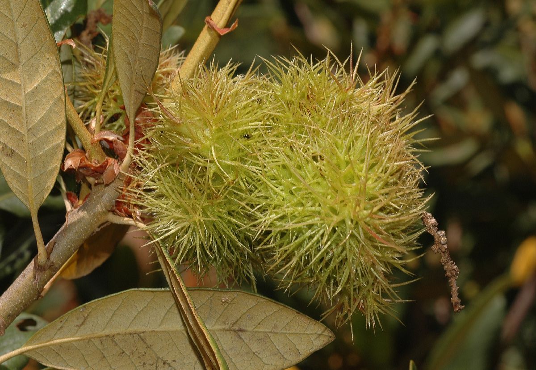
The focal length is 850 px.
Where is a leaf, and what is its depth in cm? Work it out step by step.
Location: (166, 334)
Opposite edges: (25, 345), (327, 330)
Size in pixels = √((327 − 25)² + (345 − 330)²) = 302 px
Real size ≈ 6.5 cm
Depth = focal length × real size ÷ size in pixels = 850 × 6.5 ÷ 302 = 18.3 cm
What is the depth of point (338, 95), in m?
0.185
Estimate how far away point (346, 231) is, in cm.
17.3
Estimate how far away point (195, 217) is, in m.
0.177
